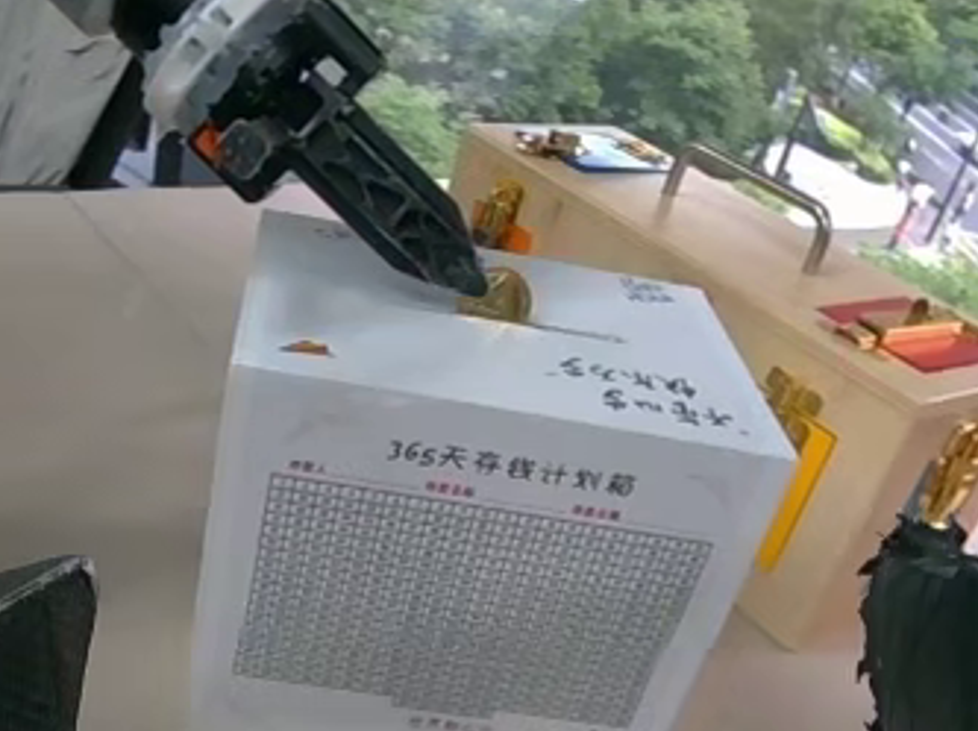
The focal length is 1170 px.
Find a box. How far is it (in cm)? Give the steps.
Position in the image: (486, 529)
Endpoints: (215, 473), (746, 562)
Apparent size = sqrt((746 - 215)^2 + (562 - 473)^2) = 538 px
Actual size ≈ 16.3 cm
Depth = focal length * actual size / apparent size = 1170 * 16.3 / 538 = 35.4 cm
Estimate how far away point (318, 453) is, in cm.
33.6
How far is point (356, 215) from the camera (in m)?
0.372
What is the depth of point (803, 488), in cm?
47.7
